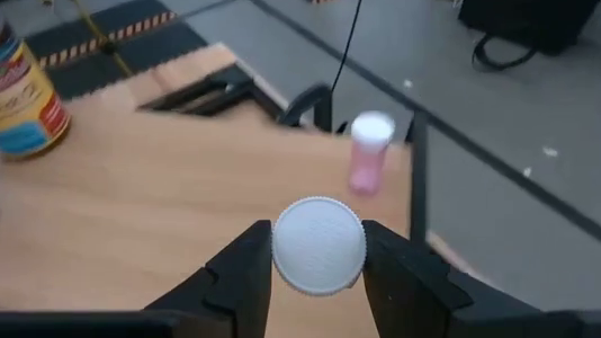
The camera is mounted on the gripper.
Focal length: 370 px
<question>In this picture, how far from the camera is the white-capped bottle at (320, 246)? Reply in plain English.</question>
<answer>From the viewpoint of this photo, the white-capped bottle at (320, 246) is 0.1 m away.</answer>
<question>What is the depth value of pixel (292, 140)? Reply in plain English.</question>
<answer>The depth at pixel (292, 140) is 0.3 m.</answer>
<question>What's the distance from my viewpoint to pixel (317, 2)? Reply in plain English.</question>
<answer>From the lens, pixel (317, 2) is about 2.5 m away.</answer>
